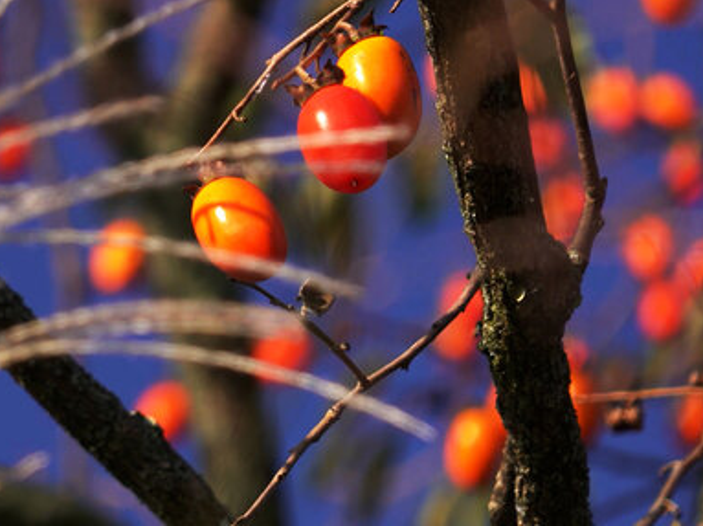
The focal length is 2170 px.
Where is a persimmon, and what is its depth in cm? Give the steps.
Location: (386, 85)
Opposite edges: (362, 39), (412, 138)
Span in pixels = sqrt((412 - 362)^2 + (138 - 39)^2) = 111 px
Physical span: about 4.7 cm
Distance from the camera = focal length * physical span / span in pixels = 2170 * 4.7 / 111 = 91.9 cm
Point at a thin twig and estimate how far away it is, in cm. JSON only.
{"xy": [577, 105], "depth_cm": 90.3}
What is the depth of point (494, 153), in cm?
88.8
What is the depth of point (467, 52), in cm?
87.2
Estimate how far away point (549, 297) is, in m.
0.92
